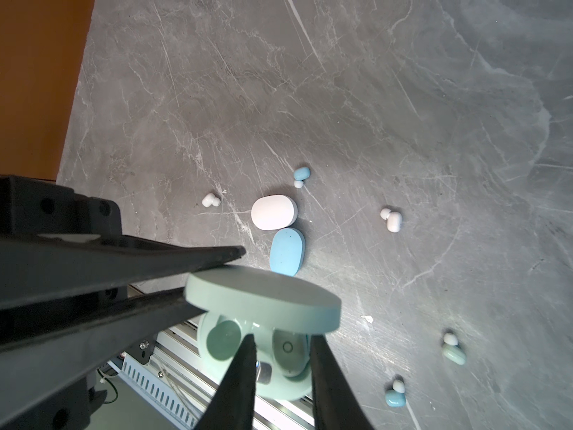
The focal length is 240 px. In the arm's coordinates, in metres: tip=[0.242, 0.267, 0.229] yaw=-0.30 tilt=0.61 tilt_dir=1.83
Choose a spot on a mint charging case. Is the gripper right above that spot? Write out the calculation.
Mint charging case: at (283, 389)
Where the gripper would land: (290, 340)
Error right in the image ≈ -0.004 m
Error up in the image ≈ -0.021 m
Image right, in the arm's axes = (cos(yaw), sin(yaw)) = (cos(-0.30), sin(-0.30)) = (0.955, -0.296)
Image up, in the arm's axes = (-sin(yaw), cos(yaw)) = (0.296, 0.955)
Move = error right × image right + error up × image up = -0.004 × (0.955, -0.296) + (-0.021) × (0.296, 0.955) = (-0.010, -0.019) m
Goal = tip + move = (0.242, 0.267) + (-0.010, -0.019) = (0.232, 0.248) m
Length of the move = √((-0.010)² + (-0.019)²) = 0.021 m
Lined up (within 0.02 m)? 0.021 ≥ 0.02, so no
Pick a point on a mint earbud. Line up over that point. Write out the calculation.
Mint earbud: at (454, 354)
Where the gripper would land: (290, 340)
Error right in the image ≈ 0.109 m
Error up in the image ≈ -0.080 m
Image right, in the arm's axes = (cos(yaw), sin(yaw)) = (cos(-0.30), sin(-0.30)) = (0.955, -0.296)
Image up, in the arm's axes = (-sin(yaw), cos(yaw)) = (0.296, 0.955)
Move = error right × image right + error up × image up = 0.109 × (0.955, -0.296) + (-0.080) × (0.296, 0.955) = (0.080, -0.109) m
Goal = tip + move = (0.242, 0.267) + (0.080, -0.109) = (0.322, 0.158) m
Length of the move = √(0.080² + (-0.109)²) = 0.135 m
Lined up before the move (within 0.02 m)? 0.135 ≥ 0.02, so no
